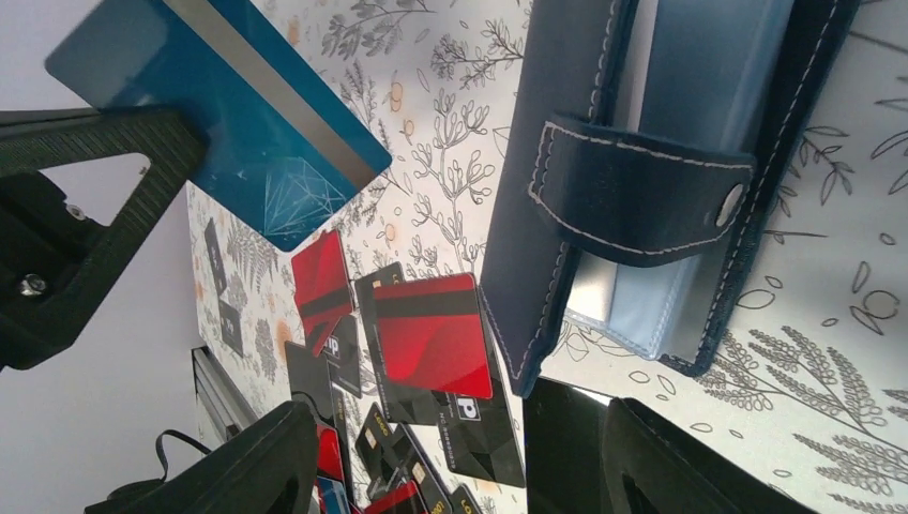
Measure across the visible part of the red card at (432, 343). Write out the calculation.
True size ≈ 5.4 cm
Edge pixels: (423, 280), (439, 390)
Size in pixels = √((439 − 423)² + (390 − 280)²) = 111 px
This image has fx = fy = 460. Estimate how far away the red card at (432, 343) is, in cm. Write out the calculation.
Depth = focal length × true size ÷ size in pixels = 460 × 5.4 ÷ 111 = 22.4 cm
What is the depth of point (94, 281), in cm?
13.9
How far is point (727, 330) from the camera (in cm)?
12.2
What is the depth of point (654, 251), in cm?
8.2
